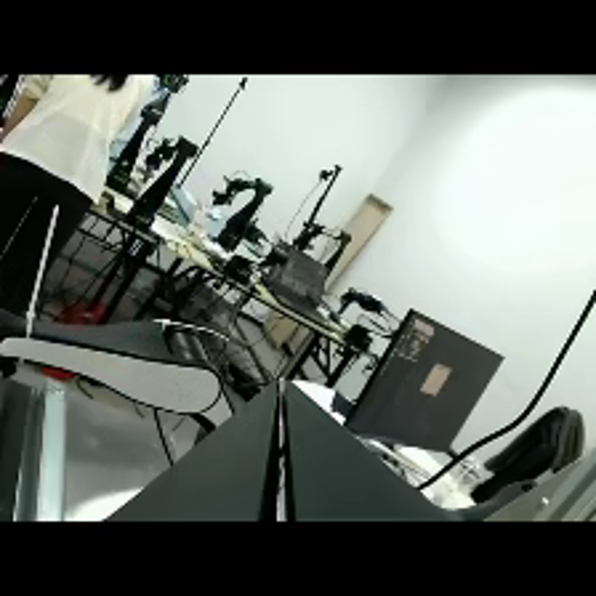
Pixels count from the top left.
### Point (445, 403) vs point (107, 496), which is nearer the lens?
point (107, 496)

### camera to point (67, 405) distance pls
about 115.9 centimetres

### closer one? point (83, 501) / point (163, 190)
point (83, 501)

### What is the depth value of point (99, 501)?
about 98.7 centimetres

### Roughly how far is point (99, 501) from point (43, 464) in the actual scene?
about 10.3 centimetres

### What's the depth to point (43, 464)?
about 97.2 centimetres

